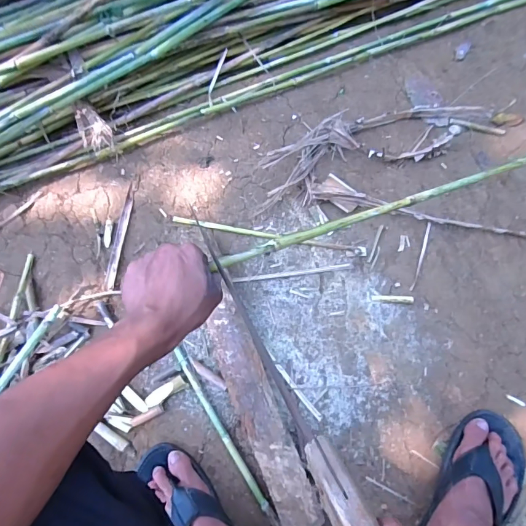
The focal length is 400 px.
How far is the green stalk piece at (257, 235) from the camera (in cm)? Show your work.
Edge pixels: (172, 219), (366, 252)
True size ≈ 37.8 cm
Size in the image = √((366 − 172)² + (252 − 219)²) = 197 px
Depth = focal length × true size ÷ size in the image = 400 × 37.8 ÷ 197 = 76.8 cm
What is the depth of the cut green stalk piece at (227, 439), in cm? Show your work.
Edge pixels: (176, 347), (267, 512)
True size ≈ 30.2 cm
Size in the image = √((267 − 176)² + (512 − 347)²) = 188 px
Depth = focal length × true size ÷ size in the image = 400 × 30.2 ÷ 188 = 64.3 cm
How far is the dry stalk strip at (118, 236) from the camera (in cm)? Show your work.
Edge pixels: (132, 182), (107, 291)
True size ≈ 21.4 cm
Size in the image = √((132 − 107)² + (291 − 182)²) = 112 px
Depth = focal length × true size ÷ size in the image = 400 × 21.4 ÷ 112 = 76.4 cm
